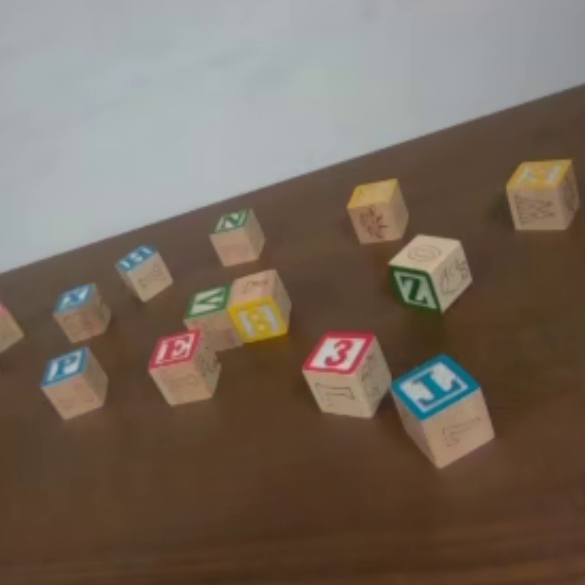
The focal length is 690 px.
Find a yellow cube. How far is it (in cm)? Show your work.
Location: (260, 305)
Opposite edges: (249, 277), (268, 336)
Size in pixels = √((268 − 249)² + (336 − 277)²) = 62 px
Actual size ≈ 3.9 cm
Depth = focal length × actual size / size in pixels = 690 × 3.9 / 62 = 43.4 cm
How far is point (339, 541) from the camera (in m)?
0.29
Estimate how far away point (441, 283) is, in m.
0.38
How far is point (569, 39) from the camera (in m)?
0.54
